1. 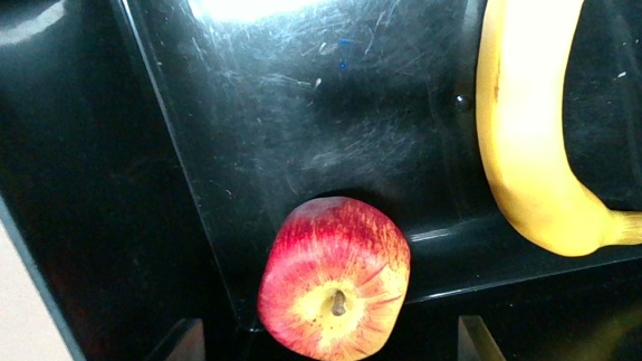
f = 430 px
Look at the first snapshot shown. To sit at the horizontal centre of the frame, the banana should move left.
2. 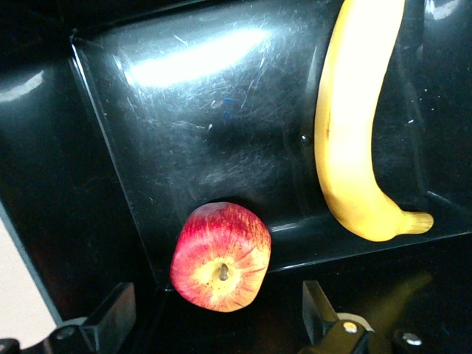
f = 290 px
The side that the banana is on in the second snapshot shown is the right.
